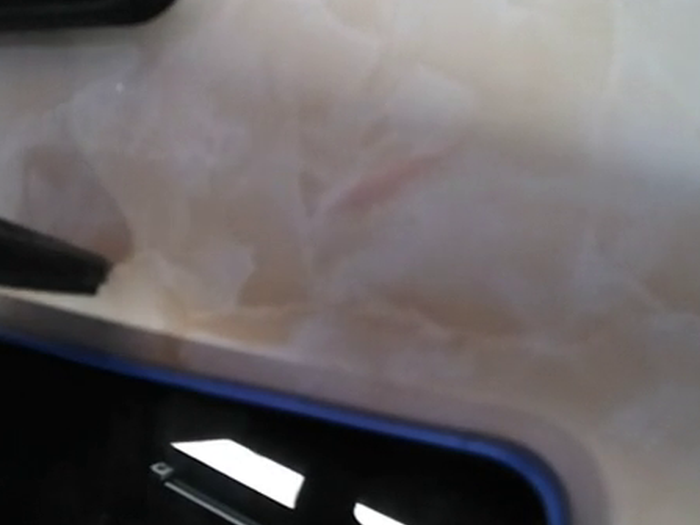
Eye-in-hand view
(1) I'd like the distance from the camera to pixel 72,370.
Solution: 14.8 cm
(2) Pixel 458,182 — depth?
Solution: 11.7 cm
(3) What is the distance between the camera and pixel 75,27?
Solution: 15.4 cm
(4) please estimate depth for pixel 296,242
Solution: 13.1 cm
